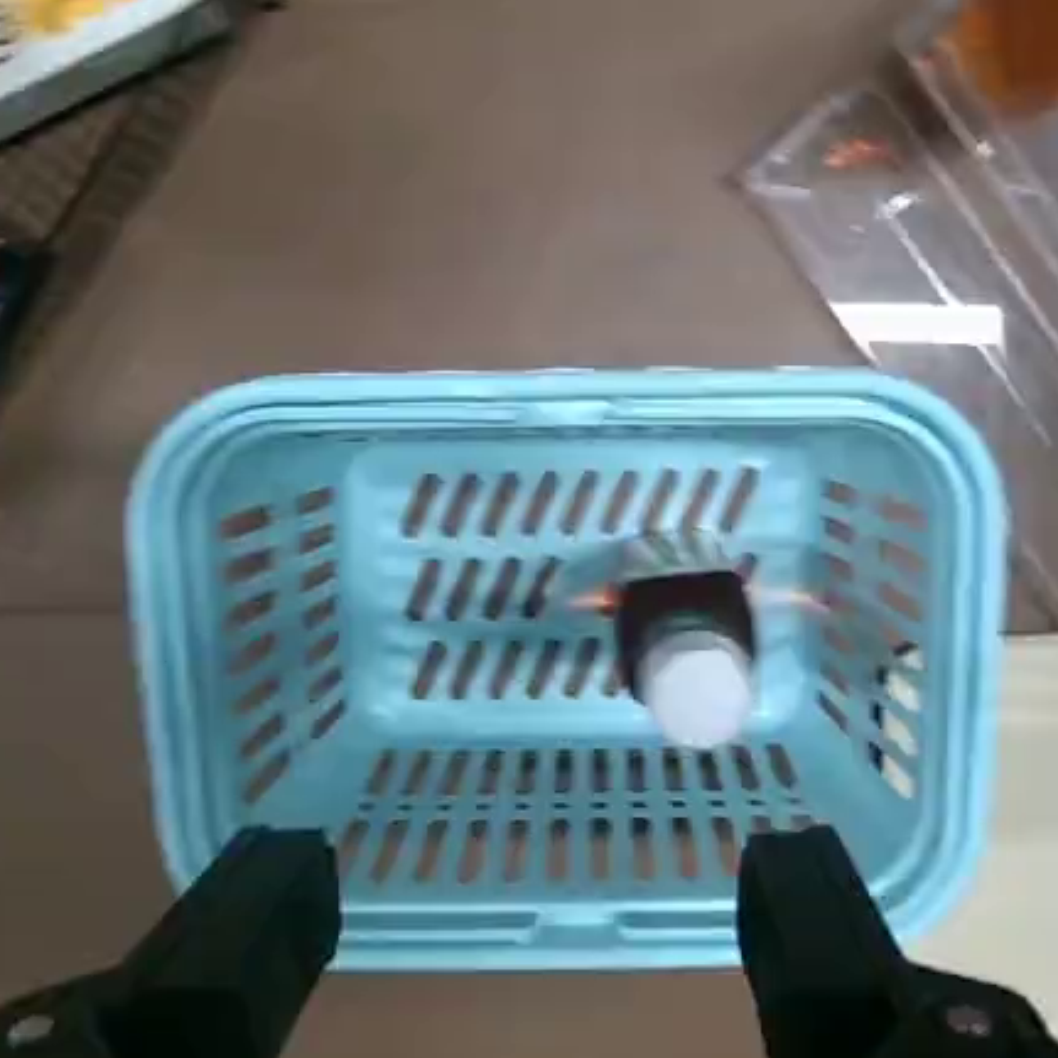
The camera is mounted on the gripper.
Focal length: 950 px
what is distance of the basket to the camera
Tell me briefly.
The distance between the lens and the basket is 37.8cm.

Compared to 50cm, is the basket wider? (yes/no)
no

